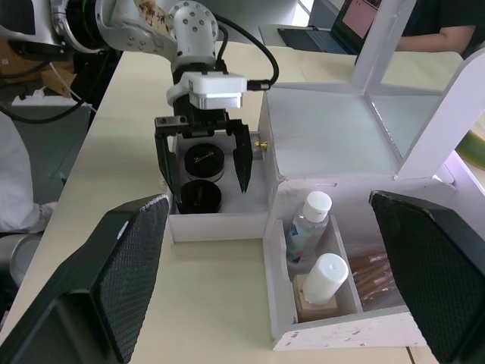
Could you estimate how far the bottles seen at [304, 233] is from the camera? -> 284 millimeters.
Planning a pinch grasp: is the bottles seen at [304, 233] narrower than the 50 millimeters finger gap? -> Yes.
